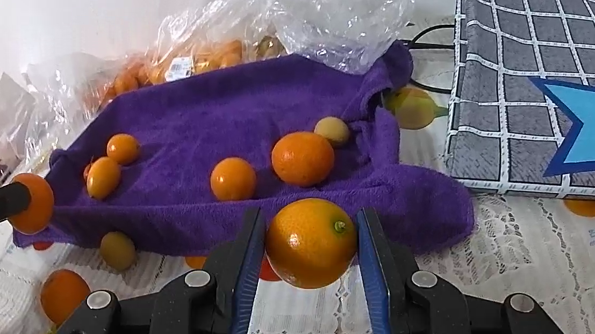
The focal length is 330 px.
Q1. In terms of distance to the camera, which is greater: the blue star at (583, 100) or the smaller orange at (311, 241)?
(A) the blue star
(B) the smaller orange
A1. A

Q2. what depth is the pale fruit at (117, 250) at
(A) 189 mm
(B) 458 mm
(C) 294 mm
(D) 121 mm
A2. A

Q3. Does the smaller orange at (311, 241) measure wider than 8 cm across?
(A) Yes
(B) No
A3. B

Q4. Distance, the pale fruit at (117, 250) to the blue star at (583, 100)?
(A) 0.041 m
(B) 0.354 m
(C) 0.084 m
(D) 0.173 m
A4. B

